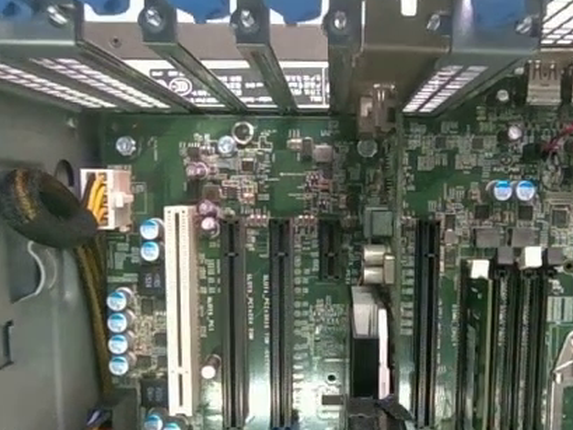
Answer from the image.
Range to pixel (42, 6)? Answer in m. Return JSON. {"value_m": 0.126}
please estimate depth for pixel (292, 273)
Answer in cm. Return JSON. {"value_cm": 23.4}
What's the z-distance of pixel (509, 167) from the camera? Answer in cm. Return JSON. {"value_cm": 22.6}
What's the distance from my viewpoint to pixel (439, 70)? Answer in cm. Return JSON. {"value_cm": 14.2}
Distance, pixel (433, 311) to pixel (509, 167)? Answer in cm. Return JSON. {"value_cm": 6.9}
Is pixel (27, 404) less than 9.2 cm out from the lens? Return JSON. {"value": false}
